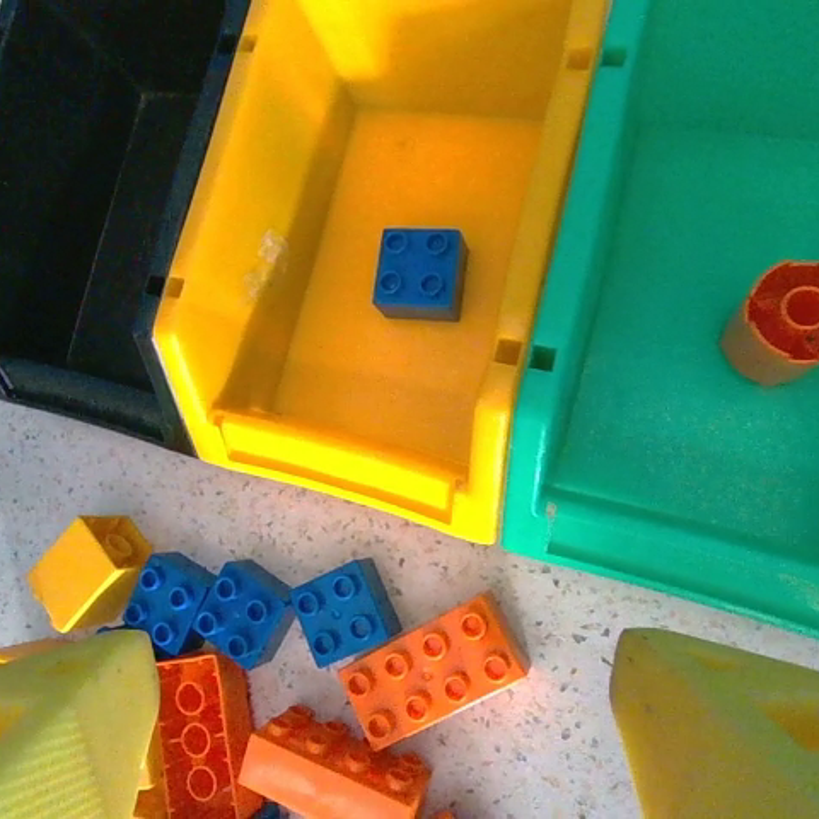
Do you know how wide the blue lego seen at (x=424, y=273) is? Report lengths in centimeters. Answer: 3.3
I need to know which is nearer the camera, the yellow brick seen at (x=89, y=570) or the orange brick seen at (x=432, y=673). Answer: orange brick
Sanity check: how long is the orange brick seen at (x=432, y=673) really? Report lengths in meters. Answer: 0.066
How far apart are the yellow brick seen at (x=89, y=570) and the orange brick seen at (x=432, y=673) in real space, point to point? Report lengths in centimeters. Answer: 14.7
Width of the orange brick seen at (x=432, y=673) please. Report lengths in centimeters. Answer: 3.1
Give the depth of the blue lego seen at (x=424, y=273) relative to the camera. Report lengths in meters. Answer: 0.258
